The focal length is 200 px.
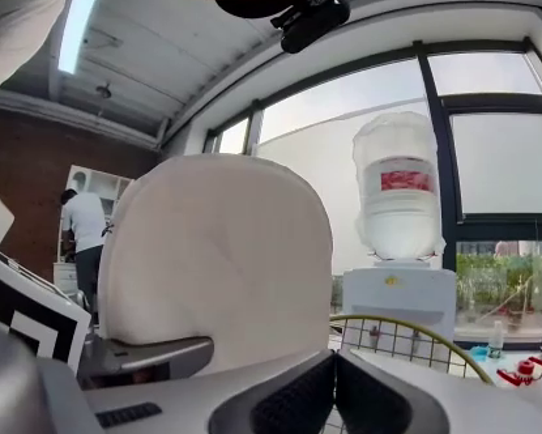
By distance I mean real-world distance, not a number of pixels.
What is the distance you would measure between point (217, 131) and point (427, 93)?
2.473m

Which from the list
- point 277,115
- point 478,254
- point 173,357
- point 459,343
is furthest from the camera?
point 277,115

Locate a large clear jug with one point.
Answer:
(397, 194)

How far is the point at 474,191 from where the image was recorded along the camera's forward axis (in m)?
0.694

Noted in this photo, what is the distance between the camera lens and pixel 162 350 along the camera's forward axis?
15.4 centimetres

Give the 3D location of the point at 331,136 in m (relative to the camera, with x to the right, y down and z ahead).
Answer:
(0.433, -0.637, 1.462)

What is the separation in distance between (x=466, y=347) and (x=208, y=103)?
10.664 feet

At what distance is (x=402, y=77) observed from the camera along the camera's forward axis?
44.76 inches

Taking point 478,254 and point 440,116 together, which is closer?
point 478,254

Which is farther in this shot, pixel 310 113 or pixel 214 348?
pixel 310 113

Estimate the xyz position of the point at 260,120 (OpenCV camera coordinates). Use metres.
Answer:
(-0.147, -1.041, 2.156)

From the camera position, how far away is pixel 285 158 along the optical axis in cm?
175.5

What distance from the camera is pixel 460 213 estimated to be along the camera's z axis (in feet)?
2.313

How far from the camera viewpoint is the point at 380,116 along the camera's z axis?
52.5 centimetres

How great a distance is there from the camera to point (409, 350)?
25.6cm

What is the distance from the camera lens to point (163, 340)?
0.170m

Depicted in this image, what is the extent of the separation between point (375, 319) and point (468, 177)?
104.1 centimetres

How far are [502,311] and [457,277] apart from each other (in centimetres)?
34.1
